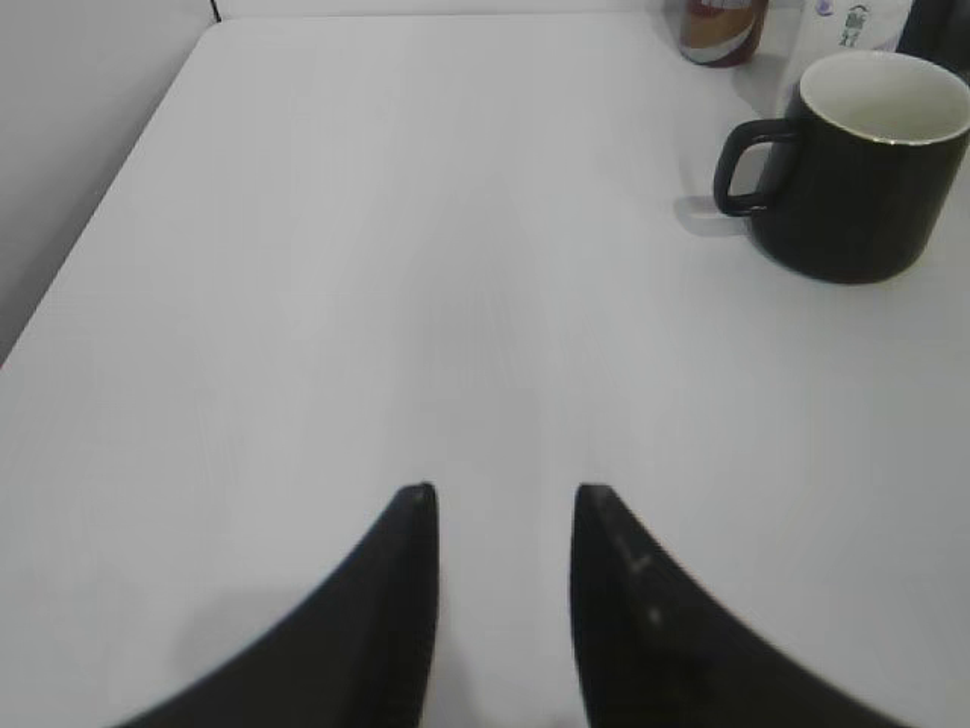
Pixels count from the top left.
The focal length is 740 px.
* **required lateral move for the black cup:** Right
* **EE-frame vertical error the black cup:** 27 millimetres up
